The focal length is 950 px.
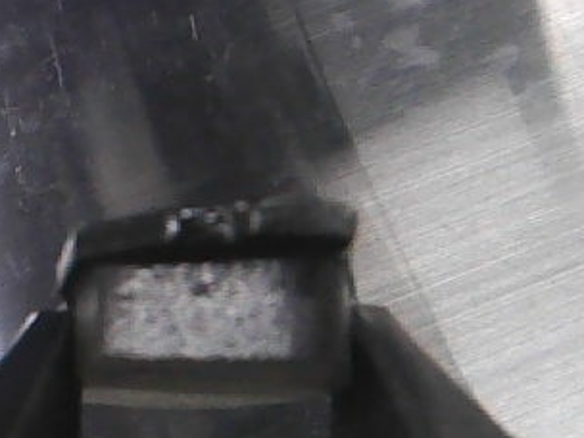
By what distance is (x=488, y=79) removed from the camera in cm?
31.7

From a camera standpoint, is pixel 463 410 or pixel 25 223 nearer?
pixel 463 410

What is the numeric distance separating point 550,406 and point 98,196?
15.7 centimetres

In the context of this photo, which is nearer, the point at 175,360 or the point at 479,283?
the point at 175,360

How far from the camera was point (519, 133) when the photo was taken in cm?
31.7

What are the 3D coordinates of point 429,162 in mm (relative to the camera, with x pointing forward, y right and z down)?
(313, 44, -19)

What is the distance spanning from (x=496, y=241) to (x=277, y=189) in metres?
0.07

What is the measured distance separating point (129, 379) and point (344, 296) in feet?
0.09

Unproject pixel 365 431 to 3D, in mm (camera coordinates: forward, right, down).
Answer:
(109, 8, 23)

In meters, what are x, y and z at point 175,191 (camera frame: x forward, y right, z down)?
(0.302, -0.037, -0.009)

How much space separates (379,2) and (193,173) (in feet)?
0.28

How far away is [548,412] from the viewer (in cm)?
31.4

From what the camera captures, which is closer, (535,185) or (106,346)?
(106,346)

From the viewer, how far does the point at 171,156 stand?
303 millimetres

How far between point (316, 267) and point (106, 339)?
0.083 feet

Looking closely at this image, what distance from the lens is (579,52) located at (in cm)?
32.1

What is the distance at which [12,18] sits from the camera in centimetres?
29.9

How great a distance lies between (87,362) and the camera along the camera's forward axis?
11.0 cm

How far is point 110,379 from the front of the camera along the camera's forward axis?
0.11 metres

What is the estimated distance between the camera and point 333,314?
10.9 cm

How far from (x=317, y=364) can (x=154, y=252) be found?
22 millimetres
